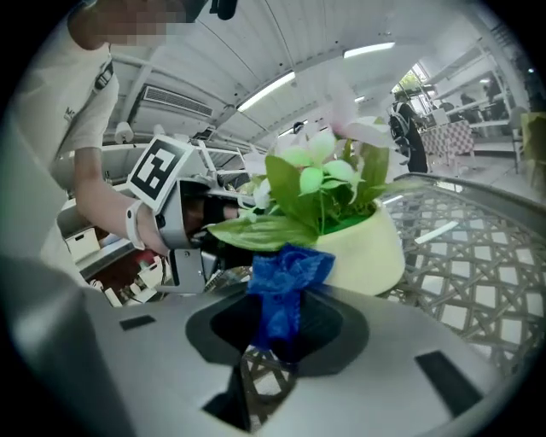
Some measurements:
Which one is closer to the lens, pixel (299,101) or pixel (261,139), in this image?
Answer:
pixel (299,101)
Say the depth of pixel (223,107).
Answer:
~1.72 meters
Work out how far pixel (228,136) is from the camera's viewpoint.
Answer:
~2.77 meters
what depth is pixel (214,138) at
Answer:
~2.46 meters
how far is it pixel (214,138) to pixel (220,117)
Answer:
~0.50 meters
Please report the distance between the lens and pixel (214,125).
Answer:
~2.38 meters
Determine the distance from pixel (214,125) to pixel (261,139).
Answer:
~1.96 meters
